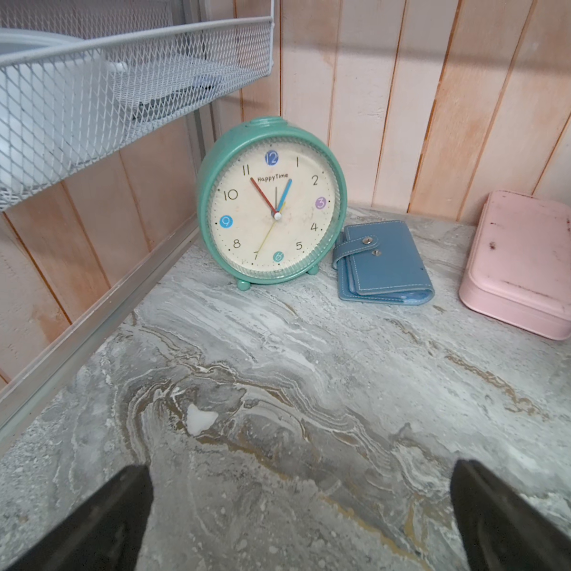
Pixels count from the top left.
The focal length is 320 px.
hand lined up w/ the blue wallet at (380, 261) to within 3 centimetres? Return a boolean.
false
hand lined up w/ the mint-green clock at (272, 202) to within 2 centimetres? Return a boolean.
false
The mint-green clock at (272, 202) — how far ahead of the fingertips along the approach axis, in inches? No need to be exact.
8 inches.
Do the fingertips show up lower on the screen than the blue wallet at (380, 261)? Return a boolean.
True.
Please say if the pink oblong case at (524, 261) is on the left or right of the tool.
I'd say right.
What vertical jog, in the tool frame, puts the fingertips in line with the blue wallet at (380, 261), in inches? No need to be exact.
You'd move 1 inch down.
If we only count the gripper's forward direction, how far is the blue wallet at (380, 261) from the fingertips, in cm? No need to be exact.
Around 22 centimetres to go.
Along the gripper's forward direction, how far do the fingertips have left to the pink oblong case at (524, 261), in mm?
201 millimetres in the pointing direction.
